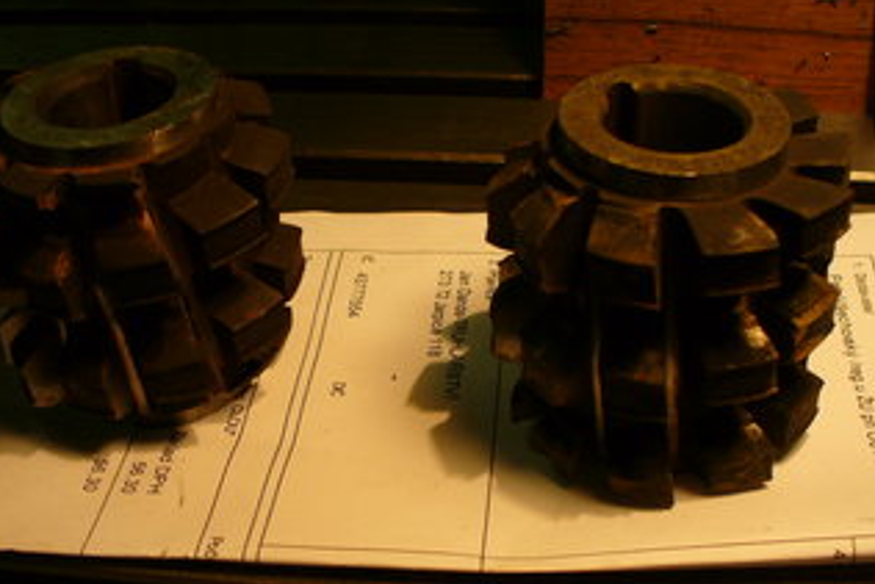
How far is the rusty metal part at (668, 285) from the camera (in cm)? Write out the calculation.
Edge pixels: (668, 65), (668, 508)
Actual span across the view ≈ 8.4 cm
Apparent span = 508 - 65 = 443 px
Focal length ≈ 1180 px
Distance = focal length * actual span / apparent span = 1180 * 8.4 / 443 = 22.4 cm
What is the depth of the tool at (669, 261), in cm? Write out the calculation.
Edge pixels: (669, 65), (669, 508)
Actual span across the view ≈ 8.4 cm
Apparent span = 508 - 65 = 443 px
Distance = focal length * actual span / apparent span = 1180 * 8.4 / 443 = 22.4 cm
